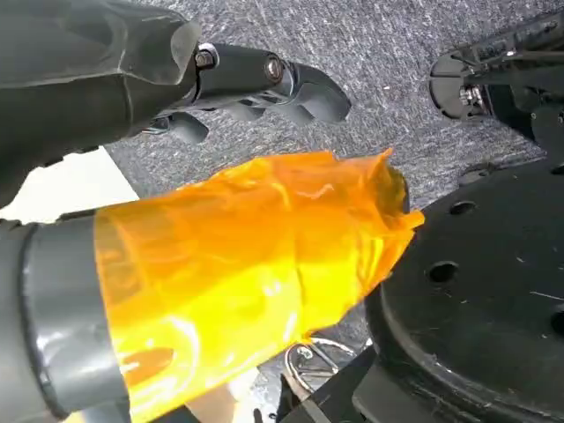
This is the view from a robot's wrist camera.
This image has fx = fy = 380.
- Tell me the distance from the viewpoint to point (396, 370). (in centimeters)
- 10 cm
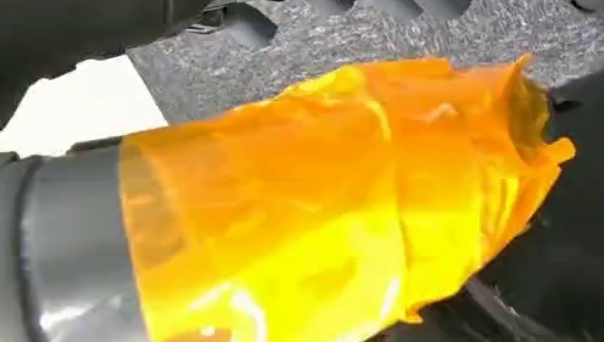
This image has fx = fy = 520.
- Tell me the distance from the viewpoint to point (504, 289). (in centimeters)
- 9 cm
